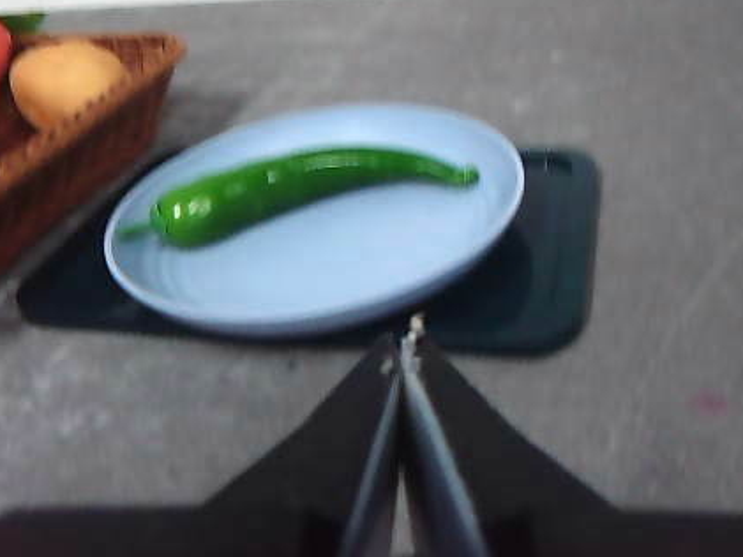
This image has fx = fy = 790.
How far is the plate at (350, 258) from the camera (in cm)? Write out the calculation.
Actual span ≈ 19.1 cm
Opposite edges: (108, 262), (524, 179)
Span in pixels = √((524 − 108)² + (262 − 179)²) = 424 px
Depth = focal length × actual span / span in pixels = 790 × 19.1 / 424 = 35.6 cm
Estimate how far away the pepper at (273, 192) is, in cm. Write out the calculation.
Actual span ≈ 15.7 cm
Opposite edges: (126, 225), (432, 158)
Span in pixels = √((432 − 126)² + (225 − 158)²) = 313 px
Depth = focal length × actual span / span in pixels = 790 × 15.7 / 313 = 39.6 cm
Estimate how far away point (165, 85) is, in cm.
51.0
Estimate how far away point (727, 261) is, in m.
0.35
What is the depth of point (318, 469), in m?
0.09
